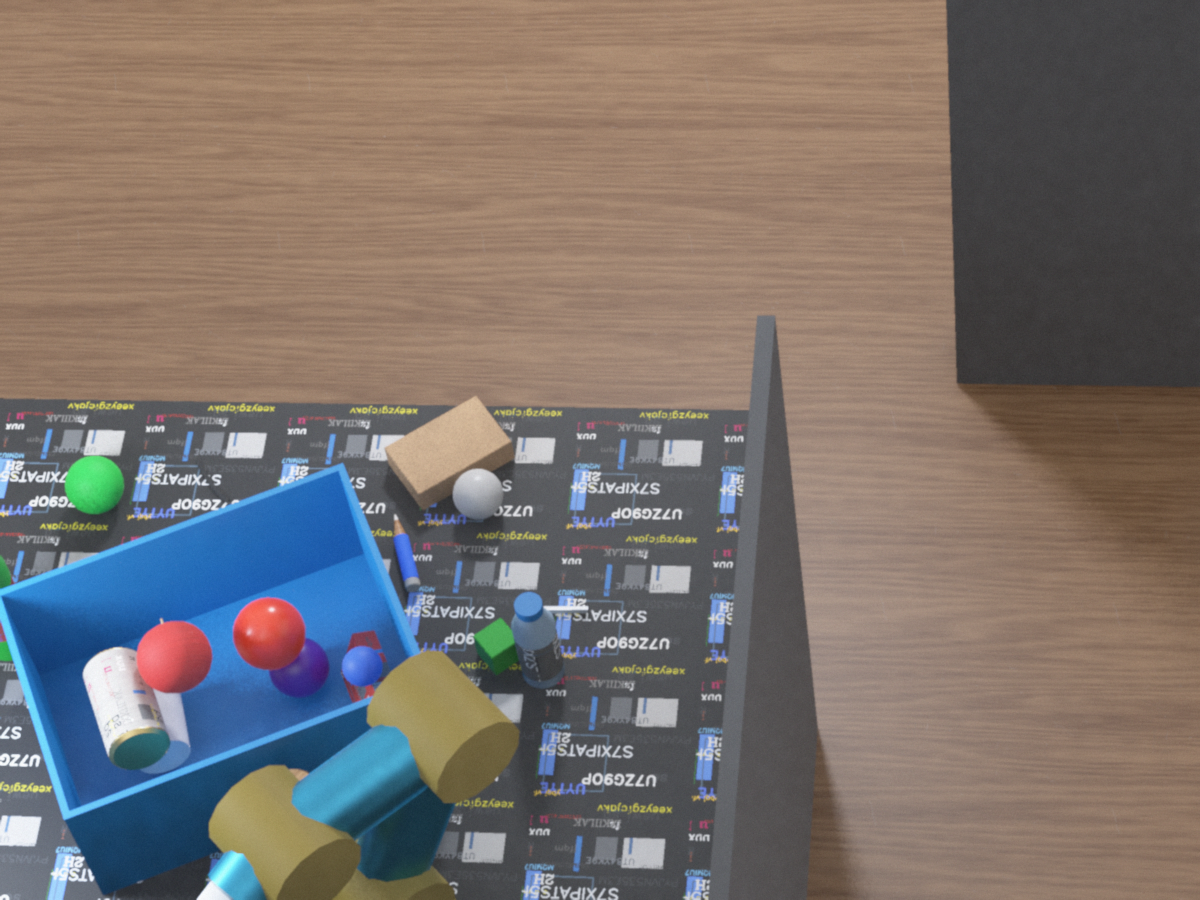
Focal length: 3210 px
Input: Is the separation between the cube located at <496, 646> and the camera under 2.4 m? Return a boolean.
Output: false
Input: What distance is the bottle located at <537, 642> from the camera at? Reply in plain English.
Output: In camera coordinates, the bottle located at <537, 642> has a depth of 3.42 m.
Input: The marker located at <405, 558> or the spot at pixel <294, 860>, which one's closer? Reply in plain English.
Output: Of the spot at pixel <294, 860> and the marker located at <405, 558>, nearest the camera position is the spot at pixel <294, 860>.
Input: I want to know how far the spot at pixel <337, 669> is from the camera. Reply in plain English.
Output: The distance from the camera to the spot at pixel <337, 669> is 3.53 m.
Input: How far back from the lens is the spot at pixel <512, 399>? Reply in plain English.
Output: From the viewpoint of this photo, the spot at pixel <512, 399> is 4.65 m away.
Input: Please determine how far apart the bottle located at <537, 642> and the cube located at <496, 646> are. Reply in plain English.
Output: A straight line from the bottle located at <537, 642> to the cube located at <496, 646> would be 0.08 m long.
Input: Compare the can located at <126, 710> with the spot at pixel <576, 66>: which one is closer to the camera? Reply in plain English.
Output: The nearer to the camera, of the can located at <126, 710> and the spot at pixel <576, 66>, is the can located at <126, 710>.
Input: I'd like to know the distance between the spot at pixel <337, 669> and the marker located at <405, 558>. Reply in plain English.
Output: Between the spot at pixel <337, 669> and the marker located at <405, 558>, the distance is 0.15 m.
